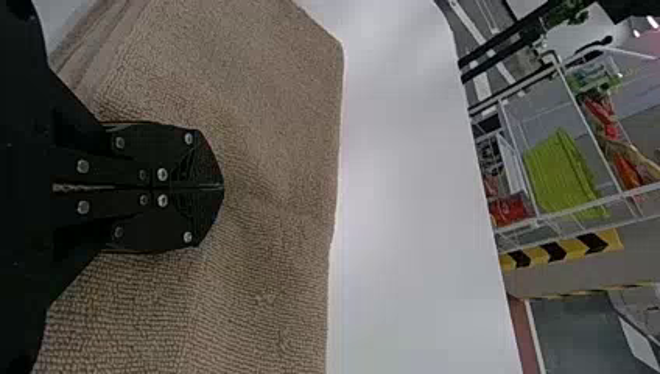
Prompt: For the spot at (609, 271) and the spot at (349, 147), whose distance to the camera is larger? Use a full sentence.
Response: Of the spot at (609, 271) and the spot at (349, 147), the more distant from the viewpoint is the spot at (609, 271).

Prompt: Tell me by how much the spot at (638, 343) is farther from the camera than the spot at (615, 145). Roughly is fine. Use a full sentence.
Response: Along the optical axis, the spot at (638, 343) is offset behind the spot at (615, 145) by 3.9 metres.

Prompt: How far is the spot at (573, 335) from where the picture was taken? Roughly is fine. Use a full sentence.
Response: The spot at (573, 335) lies at roughly 3.3 metres from the camera.

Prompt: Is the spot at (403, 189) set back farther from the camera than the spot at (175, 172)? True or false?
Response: True

